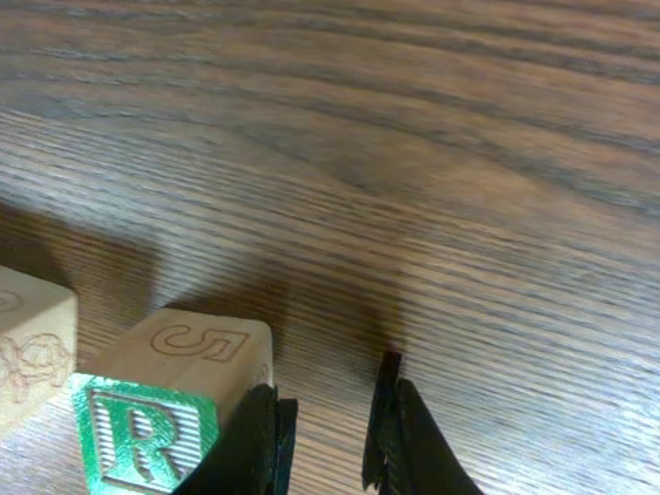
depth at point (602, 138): 7.9 cm.
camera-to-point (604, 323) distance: 8.8 cm.
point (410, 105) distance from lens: 8.3 cm.
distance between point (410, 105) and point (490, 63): 1.5 cm.
